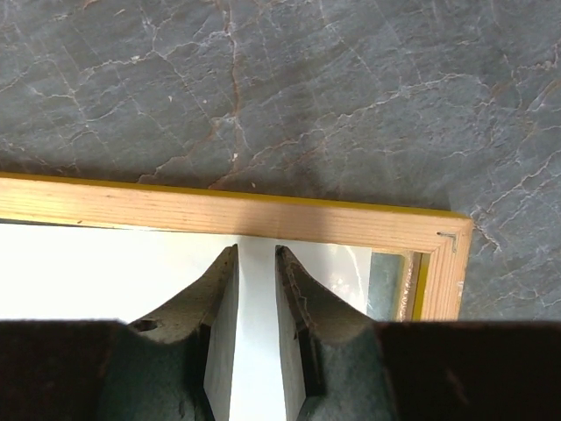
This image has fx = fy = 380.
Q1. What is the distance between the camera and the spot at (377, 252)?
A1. roughly 16.7 centimetres

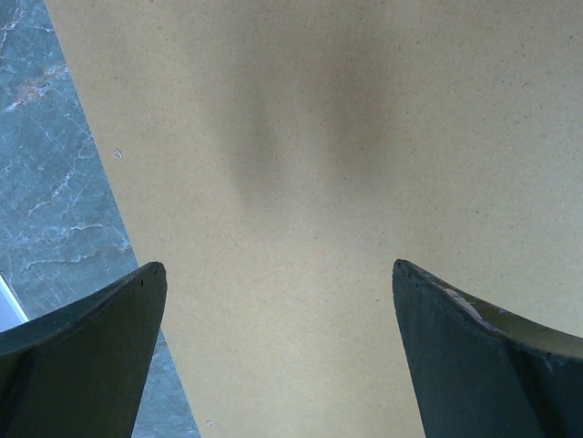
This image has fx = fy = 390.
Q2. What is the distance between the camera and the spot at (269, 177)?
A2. roughly 20.3 centimetres

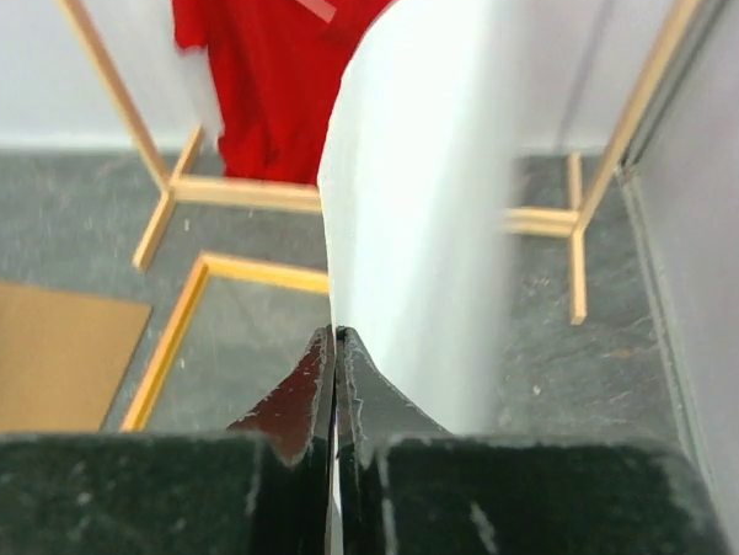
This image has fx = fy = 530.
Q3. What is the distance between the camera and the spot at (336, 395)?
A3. roughly 10.0 centimetres

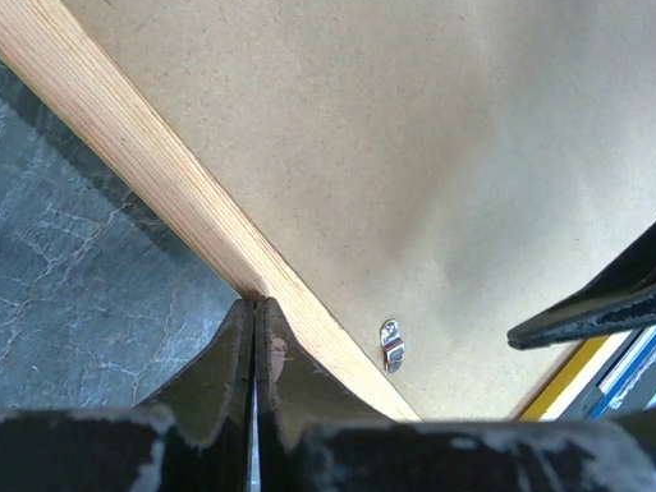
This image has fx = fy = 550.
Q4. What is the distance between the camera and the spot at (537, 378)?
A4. roughly 27.7 centimetres

